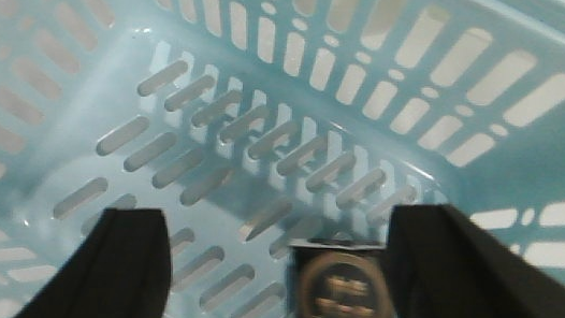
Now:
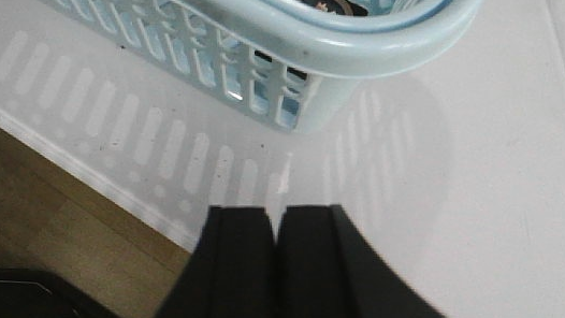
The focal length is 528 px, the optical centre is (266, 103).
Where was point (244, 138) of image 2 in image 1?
out of view
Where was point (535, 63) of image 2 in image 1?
out of view
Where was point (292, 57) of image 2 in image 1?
out of view
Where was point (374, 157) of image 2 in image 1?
out of view
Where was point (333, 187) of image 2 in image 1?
out of view
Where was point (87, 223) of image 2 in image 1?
hidden
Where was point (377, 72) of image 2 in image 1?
out of view
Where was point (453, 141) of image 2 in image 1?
out of view
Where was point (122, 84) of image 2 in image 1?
out of view
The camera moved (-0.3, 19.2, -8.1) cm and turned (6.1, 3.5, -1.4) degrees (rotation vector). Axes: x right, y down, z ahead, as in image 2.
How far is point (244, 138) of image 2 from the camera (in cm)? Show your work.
In image 1: out of view, so can't triangulate
Estimated depth ≈ 36.7 cm
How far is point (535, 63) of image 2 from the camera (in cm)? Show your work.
In image 1: out of view, so can't triangulate
Estimated depth ≈ 40.6 cm
